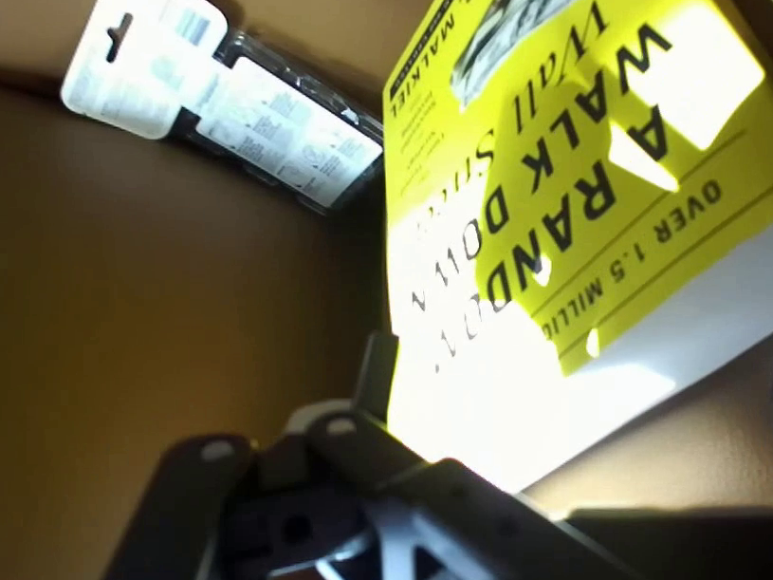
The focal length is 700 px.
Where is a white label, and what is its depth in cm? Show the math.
Location: (284, 133)
Endpoints: (214, 89), (358, 176)
Span in pixels = sqrt((358 - 214)**2 + (176 - 89)**2) = 168 px
True span ~ 9.4 cm
Distance from the camera = focal length * true span / span in pixels = 700 * 9.4 / 168 = 39.2 cm
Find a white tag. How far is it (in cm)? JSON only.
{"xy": [132, 90], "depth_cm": 38.7}
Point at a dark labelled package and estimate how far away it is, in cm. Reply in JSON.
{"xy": [174, 76], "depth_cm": 38.3}
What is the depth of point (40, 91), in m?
0.393
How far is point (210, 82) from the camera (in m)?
0.387
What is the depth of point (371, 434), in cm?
11.4
